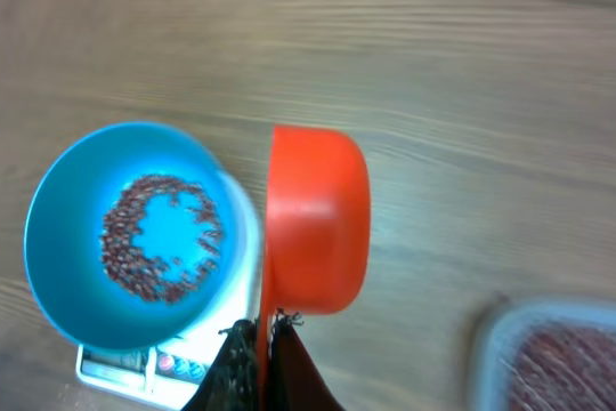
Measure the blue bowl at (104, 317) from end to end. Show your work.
Physical size: about 16.3 cm
Edges: (130, 122), (130, 349)
Size in the image = 349 - 122 = 227 px
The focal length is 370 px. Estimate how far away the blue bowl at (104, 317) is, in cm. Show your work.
Depth = focal length * physical size / size in the image = 370 * 16.3 / 227 = 26.6 cm
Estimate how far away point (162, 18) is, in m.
0.404
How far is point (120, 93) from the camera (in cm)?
39.9
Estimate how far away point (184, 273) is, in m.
0.316
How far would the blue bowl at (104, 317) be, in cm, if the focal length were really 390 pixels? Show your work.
Depth = focal length * physical size / size in the image = 390 * 16.3 / 227 = 28.0 cm
